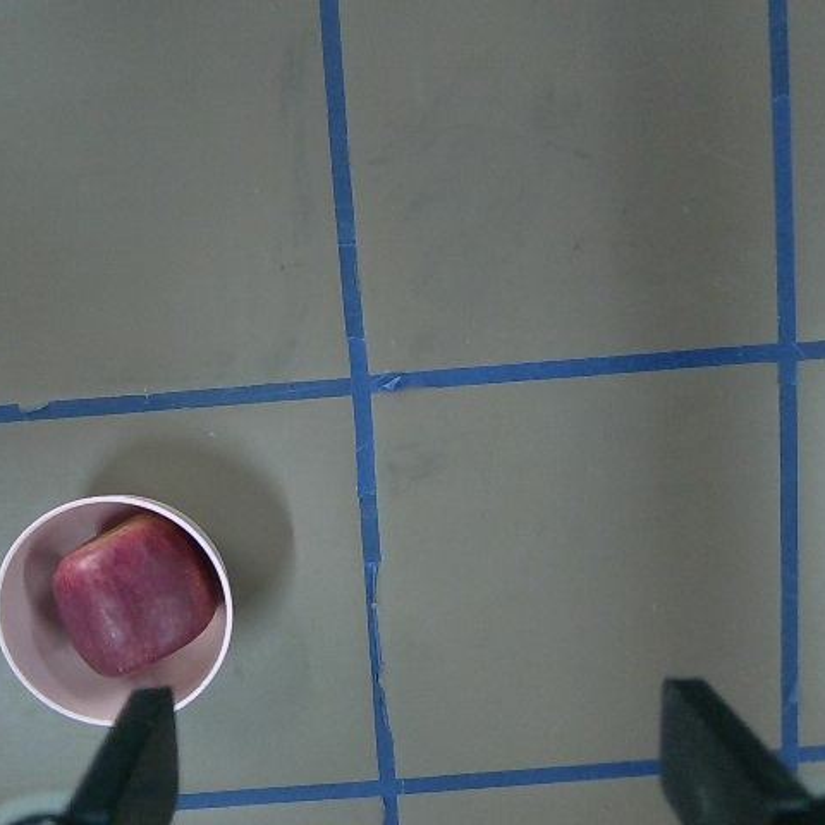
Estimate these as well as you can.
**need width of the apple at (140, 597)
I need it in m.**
Approx. 0.075 m

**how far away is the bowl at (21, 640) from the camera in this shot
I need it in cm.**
Approx. 40.6 cm

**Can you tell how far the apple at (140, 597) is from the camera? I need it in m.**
Approx. 0.385 m

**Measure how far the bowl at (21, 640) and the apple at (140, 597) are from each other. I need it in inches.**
Approx. 2.9 in

